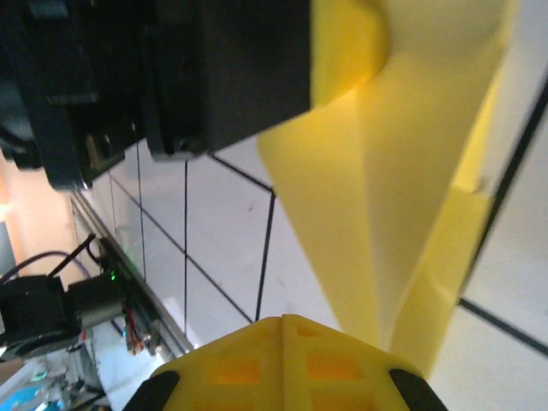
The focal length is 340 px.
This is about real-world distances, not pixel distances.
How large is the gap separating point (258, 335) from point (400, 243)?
0.253 feet

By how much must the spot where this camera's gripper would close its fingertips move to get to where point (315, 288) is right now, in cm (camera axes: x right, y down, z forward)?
(2.0, 0.7, 8.2)

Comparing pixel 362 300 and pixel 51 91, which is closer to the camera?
pixel 51 91

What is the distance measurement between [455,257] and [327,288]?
67 millimetres

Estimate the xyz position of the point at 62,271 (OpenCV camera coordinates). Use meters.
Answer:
(-0.283, 0.084, 0.450)

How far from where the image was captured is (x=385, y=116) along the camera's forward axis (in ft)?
0.411

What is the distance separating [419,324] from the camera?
133mm

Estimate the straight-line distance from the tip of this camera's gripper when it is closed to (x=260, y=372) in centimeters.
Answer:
3.0

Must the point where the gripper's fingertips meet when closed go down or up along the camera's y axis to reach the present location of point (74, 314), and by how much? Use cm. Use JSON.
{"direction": "down", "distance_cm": 9.1}

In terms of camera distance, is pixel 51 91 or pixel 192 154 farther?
pixel 192 154

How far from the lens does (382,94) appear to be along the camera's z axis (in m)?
0.124

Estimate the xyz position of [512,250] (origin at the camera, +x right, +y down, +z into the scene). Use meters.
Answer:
(0.073, 0.013, 0.103)

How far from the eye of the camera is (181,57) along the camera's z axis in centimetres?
10.0

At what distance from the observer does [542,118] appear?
91mm

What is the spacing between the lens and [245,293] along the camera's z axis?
0.756 feet

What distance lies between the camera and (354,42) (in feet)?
0.343

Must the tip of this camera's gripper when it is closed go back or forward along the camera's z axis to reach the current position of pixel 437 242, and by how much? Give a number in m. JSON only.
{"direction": "forward", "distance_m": 0.028}

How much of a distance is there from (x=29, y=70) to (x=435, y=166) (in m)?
0.118

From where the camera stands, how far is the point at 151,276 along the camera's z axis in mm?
383

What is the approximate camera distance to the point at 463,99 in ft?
0.342

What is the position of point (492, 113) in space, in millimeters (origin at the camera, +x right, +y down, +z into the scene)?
(65, -28, 99)

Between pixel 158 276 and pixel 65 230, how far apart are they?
0.446m

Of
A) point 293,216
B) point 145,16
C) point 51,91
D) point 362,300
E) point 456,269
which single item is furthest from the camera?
point 293,216

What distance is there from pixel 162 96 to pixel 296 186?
3.27 inches

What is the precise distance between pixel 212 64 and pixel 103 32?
0.027m

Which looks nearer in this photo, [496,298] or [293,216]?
[496,298]

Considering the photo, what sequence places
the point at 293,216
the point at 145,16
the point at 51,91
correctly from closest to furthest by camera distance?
1. the point at 51,91
2. the point at 145,16
3. the point at 293,216
